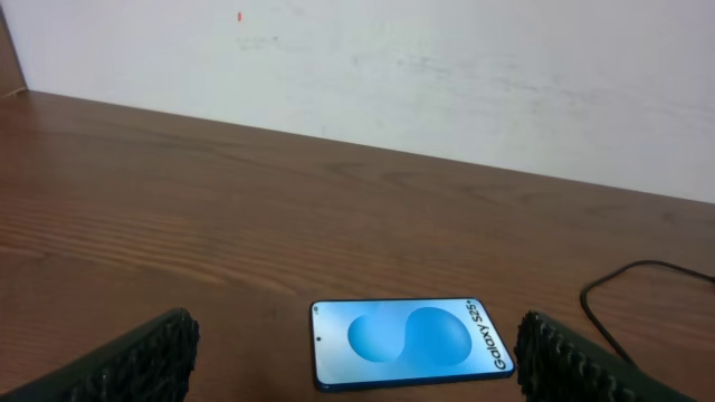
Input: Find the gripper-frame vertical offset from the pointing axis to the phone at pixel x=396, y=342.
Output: Down by 15.2 cm.
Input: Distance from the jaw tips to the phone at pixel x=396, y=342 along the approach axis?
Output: 13.6 cm.
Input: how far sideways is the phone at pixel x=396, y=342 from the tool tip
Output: Right by 2.9 cm.
